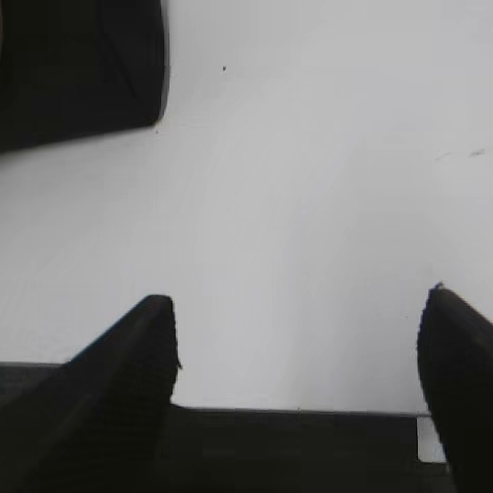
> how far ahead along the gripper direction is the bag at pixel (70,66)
0.257 metres
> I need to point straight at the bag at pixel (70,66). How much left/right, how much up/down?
left 0.147 metres, then up 0.031 metres
